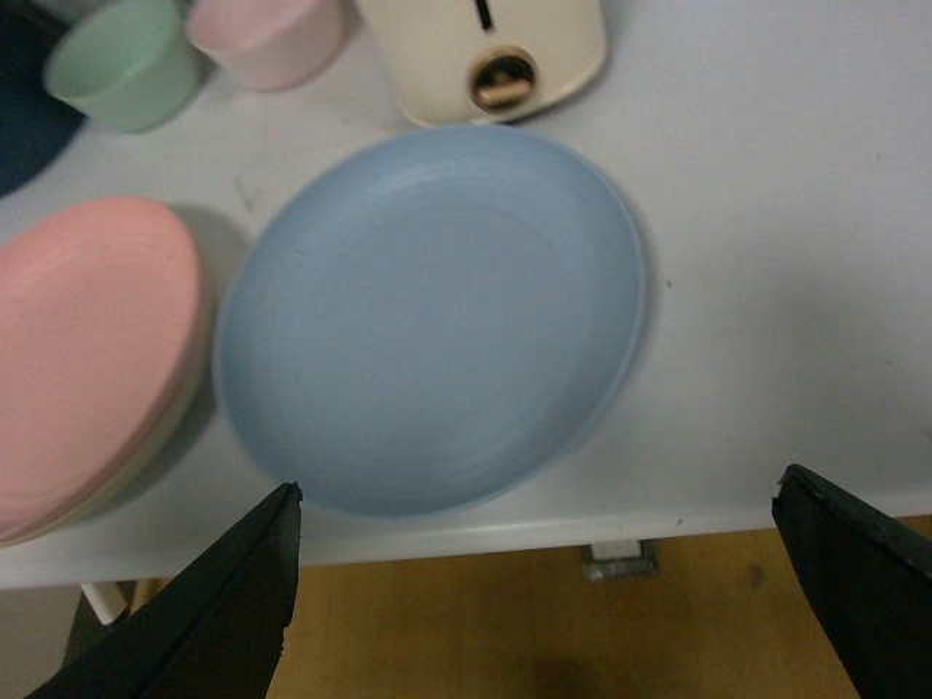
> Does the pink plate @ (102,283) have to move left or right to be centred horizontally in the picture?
Right
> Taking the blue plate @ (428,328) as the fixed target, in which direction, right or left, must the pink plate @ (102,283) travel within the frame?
Right
